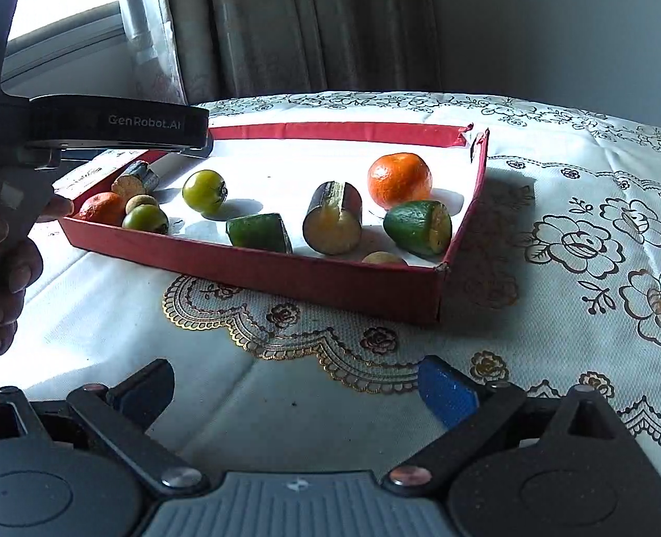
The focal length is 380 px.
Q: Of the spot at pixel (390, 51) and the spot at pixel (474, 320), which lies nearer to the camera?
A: The spot at pixel (474, 320)
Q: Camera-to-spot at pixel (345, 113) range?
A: 18.5 in
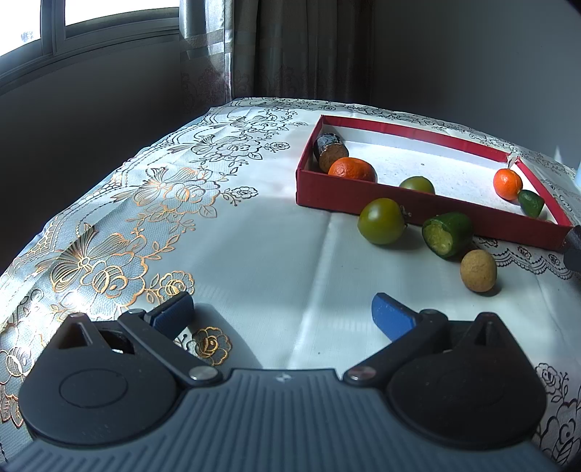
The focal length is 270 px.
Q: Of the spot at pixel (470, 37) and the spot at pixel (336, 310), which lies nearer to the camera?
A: The spot at pixel (336, 310)
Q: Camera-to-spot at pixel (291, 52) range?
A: 26.3 in
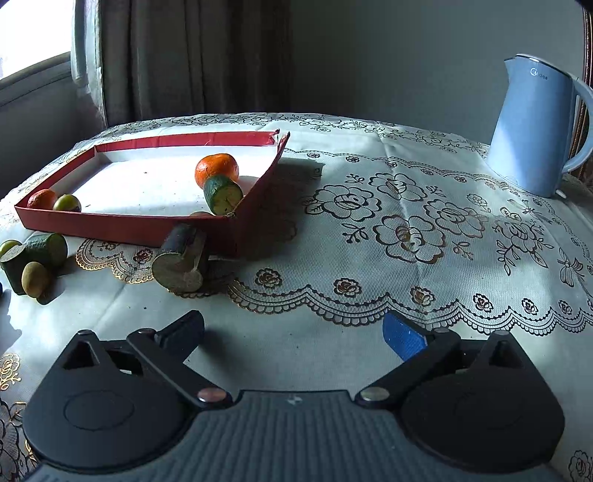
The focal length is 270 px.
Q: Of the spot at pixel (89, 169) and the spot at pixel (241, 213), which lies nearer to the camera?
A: The spot at pixel (241, 213)
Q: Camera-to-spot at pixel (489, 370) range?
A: 2.2 in
